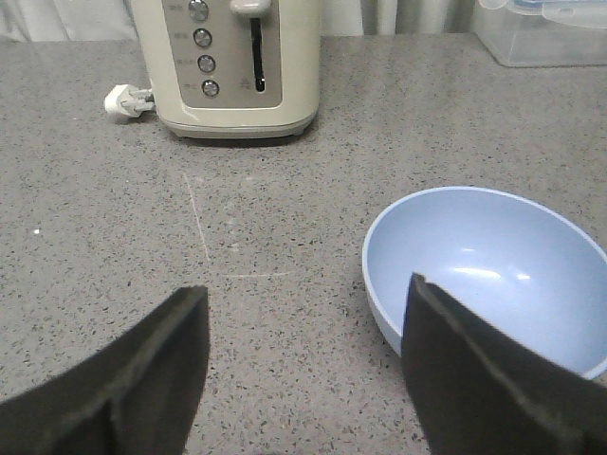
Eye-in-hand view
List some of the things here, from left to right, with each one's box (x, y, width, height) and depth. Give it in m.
1. white power plug: [104, 84, 52, 38]; 0.438 m
2. light blue bowl: [362, 187, 245, 191]; 0.296 m
3. clear plastic container: [472, 0, 135, 66]; 0.502 m

